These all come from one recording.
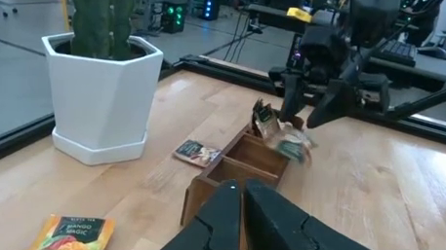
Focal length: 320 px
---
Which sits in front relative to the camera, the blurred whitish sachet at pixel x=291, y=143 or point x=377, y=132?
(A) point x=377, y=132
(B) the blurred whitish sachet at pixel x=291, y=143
B

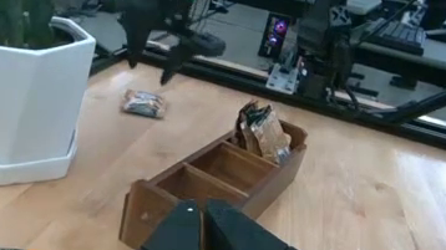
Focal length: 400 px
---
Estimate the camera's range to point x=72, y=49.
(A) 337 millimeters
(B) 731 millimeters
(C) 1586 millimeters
A

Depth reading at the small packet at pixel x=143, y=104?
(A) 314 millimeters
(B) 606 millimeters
B

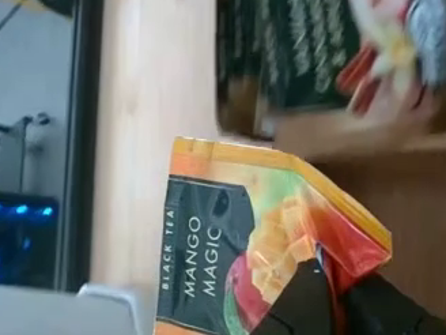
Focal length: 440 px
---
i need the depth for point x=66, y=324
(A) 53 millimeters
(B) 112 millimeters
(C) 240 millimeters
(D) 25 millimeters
C

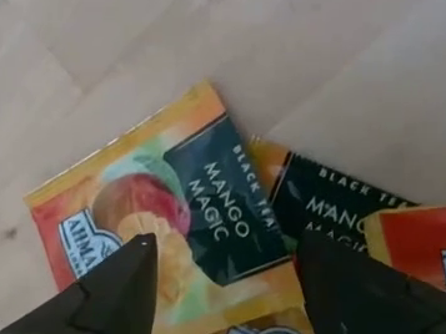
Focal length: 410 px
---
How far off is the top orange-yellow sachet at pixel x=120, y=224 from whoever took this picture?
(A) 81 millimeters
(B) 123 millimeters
B

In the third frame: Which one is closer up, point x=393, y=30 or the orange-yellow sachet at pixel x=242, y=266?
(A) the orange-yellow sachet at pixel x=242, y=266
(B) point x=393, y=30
A

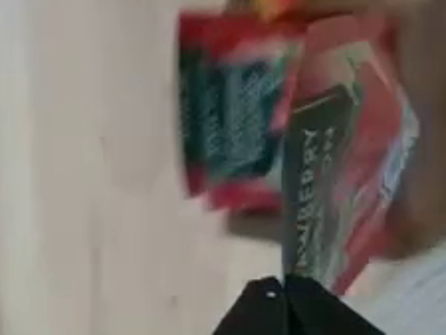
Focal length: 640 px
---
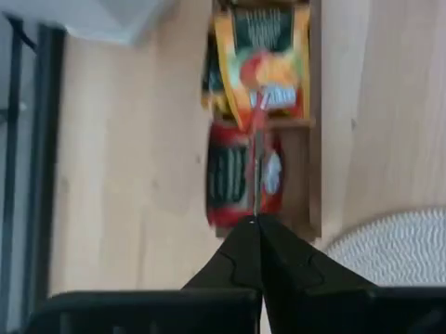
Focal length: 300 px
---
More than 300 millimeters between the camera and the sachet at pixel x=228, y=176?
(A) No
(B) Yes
A

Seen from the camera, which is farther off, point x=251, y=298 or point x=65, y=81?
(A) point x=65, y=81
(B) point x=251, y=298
A

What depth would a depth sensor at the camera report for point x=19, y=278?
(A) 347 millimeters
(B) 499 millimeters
A

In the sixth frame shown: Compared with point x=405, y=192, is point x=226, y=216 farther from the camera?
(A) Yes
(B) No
B

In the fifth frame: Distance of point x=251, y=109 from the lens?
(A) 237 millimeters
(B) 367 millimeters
A

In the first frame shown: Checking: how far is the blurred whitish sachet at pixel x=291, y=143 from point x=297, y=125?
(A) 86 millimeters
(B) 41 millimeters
A

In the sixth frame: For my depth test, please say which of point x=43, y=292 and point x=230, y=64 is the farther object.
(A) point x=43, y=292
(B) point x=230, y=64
A

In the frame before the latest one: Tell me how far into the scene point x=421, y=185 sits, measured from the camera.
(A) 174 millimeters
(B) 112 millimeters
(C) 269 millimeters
C

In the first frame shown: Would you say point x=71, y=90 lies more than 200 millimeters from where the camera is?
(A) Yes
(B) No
A

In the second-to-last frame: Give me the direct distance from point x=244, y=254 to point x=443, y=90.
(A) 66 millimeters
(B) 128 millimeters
B

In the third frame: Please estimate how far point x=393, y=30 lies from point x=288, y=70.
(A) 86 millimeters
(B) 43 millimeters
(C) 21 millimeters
B

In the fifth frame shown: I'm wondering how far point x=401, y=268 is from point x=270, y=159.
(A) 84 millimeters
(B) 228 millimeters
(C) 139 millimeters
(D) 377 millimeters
A

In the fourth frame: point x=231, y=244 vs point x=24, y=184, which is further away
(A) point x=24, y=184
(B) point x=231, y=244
A

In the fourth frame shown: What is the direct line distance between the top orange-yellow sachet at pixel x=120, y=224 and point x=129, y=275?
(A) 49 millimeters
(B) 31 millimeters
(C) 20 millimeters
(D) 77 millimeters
A

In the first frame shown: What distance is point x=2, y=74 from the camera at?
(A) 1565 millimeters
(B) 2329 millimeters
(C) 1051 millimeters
B

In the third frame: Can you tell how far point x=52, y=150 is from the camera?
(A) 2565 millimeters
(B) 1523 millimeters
A

